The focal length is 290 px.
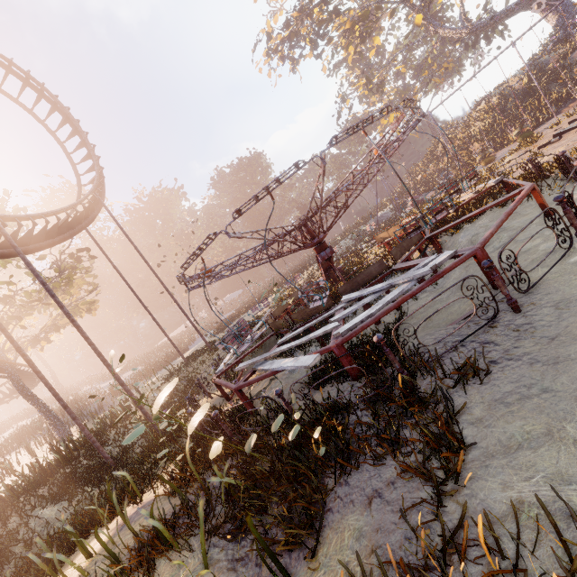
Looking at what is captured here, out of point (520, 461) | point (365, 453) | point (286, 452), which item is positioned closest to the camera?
point (520, 461)

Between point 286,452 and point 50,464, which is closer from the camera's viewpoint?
point 286,452

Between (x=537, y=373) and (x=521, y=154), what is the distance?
62.8ft

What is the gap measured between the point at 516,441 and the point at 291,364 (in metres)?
3.71

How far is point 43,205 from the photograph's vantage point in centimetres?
5847

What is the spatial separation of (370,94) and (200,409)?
58018mm

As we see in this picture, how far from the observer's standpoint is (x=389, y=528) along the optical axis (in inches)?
110

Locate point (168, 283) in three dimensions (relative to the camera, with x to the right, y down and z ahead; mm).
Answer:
(-24562, -1012, 58875)

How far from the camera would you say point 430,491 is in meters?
2.85

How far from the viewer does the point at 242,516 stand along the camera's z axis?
14.4 feet

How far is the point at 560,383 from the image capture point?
3.02 m

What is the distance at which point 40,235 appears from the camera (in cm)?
1275

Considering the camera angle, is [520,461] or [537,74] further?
[537,74]

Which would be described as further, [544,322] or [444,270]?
[444,270]

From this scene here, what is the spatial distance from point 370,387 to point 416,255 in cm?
749

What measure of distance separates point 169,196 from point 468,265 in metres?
78.7

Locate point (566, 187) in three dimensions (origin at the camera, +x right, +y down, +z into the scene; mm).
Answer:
(7445, -2691, 7723)

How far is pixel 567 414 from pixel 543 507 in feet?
4.27

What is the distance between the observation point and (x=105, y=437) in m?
12.3

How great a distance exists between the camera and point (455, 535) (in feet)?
7.83

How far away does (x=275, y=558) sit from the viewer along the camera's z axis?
3.15m

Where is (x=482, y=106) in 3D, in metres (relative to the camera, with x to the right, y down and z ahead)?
(19.99, -18.69, 29.69)

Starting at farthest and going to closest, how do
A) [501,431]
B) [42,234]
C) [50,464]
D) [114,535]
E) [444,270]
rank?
[42,234] > [50,464] > [114,535] > [444,270] > [501,431]
